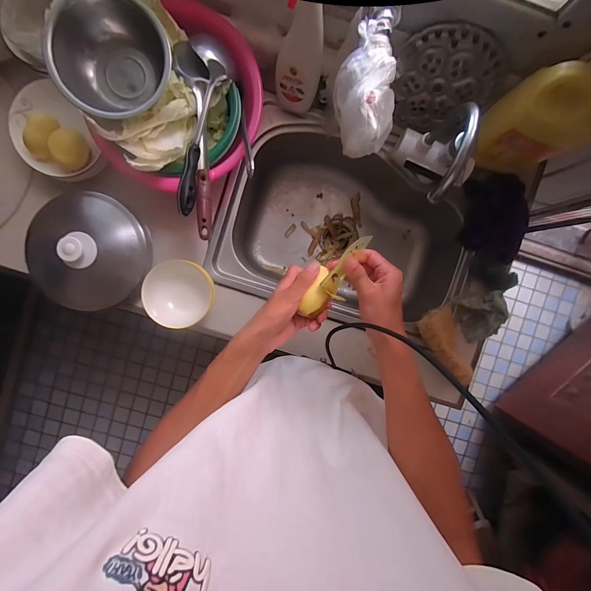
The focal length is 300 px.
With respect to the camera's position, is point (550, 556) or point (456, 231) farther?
point (550, 556)

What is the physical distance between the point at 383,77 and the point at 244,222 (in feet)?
1.52

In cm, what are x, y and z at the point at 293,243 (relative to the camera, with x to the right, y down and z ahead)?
(-0.7, -14.7, 83.6)

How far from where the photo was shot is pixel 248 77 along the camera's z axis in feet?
1.74

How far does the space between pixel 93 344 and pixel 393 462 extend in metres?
1.44

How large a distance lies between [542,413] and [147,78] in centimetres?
179.6

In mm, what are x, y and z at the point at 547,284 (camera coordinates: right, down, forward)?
(1302, -57, 1529)

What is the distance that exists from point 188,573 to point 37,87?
80.2 centimetres

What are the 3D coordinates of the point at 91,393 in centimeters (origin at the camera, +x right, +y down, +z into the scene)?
(-95.8, 45.9, 139.3)

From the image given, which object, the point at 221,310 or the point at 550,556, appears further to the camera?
the point at 550,556

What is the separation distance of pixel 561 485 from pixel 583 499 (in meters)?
0.09

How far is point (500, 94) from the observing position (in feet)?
1.73

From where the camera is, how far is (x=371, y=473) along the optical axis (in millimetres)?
364

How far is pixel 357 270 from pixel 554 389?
142.1 cm

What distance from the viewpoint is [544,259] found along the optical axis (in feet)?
4.85

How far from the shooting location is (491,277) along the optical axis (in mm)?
630

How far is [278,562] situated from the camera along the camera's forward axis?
0.777 feet

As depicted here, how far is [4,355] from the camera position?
1.30 m

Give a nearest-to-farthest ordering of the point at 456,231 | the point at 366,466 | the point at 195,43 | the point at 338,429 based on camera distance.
the point at 366,466
the point at 338,429
the point at 195,43
the point at 456,231

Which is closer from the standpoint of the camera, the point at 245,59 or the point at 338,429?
the point at 338,429

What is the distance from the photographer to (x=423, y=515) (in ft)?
1.03

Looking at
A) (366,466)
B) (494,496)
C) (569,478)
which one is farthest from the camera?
(494,496)

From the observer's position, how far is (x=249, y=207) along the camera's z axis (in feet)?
2.48
